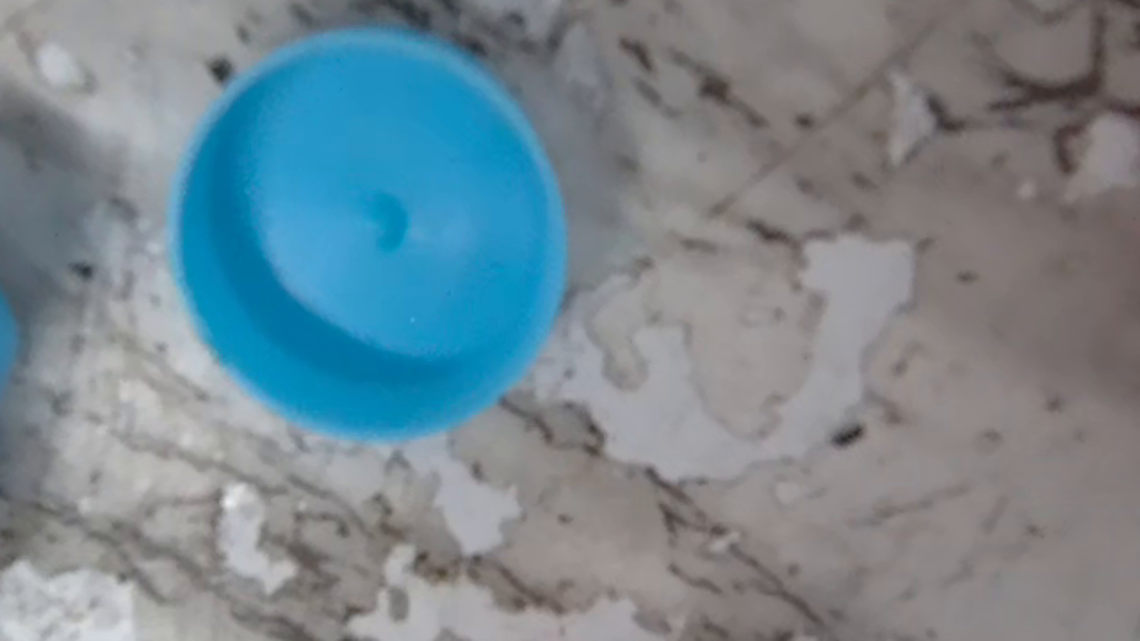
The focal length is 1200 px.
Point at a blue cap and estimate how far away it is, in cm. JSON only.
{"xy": [369, 203], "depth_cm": 8.5}
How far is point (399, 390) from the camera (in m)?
0.087
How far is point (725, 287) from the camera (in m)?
0.090
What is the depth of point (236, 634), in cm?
10.1
